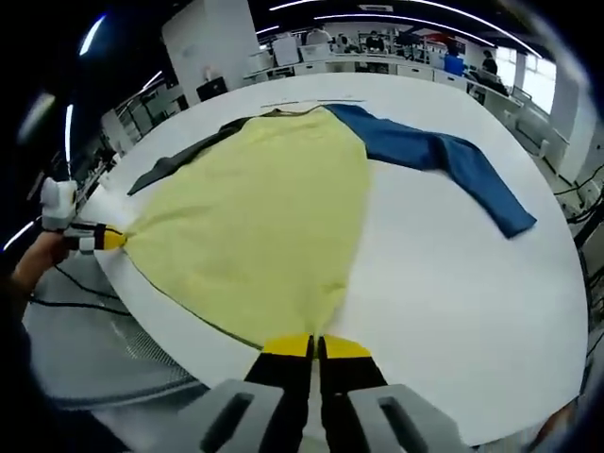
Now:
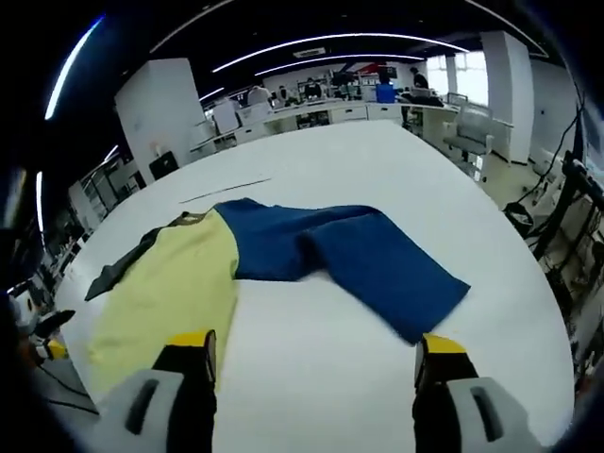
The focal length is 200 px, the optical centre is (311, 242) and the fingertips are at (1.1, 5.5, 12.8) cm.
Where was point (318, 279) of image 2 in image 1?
[443, 175]
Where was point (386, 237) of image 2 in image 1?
[485, 167]
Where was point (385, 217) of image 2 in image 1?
[482, 154]
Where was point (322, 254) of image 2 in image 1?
[446, 157]
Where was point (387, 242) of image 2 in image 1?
[486, 170]
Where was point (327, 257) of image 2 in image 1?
[449, 161]
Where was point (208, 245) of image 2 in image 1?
[323, 131]
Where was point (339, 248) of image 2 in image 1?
[457, 159]
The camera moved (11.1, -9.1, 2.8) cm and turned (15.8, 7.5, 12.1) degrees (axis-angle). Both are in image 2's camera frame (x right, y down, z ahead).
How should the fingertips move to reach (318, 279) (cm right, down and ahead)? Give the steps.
In image 1: (443, 175)
Lens distortion: too large to triangulate
Depth ≈ 20.5 cm
Right of the camera = (x - centre x) · depth / focal length = (318 - 311) · 20.5 / 200 = 0.7 cm
Down from the camera = (y - centre y) · depth / focal length = (279 - 242) · 20.5 / 200 = 3.8 cm
Offset = (right, down, depth) - fingertips = (0.7, 3.8, 20.5) - (1.1, 5.5, 12.8) = (-0.4, -1.7, 7.7) cm
Between the fingers? no
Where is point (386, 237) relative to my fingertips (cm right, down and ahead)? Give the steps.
In image 1: (485, 167)
Lens distortion: too large to triangulate
Depth ≈ 21.6 cm
Right of the camera ≈ 8.6 cm
Down from the camera ≈ -0.6 cm
Offset = (right, down, depth) - fingertips = (8.6, -0.6, 21.6) - (1.1, 5.5, 12.8) = (7.5, -6.1, 8.8) cm
Between the fingers? no
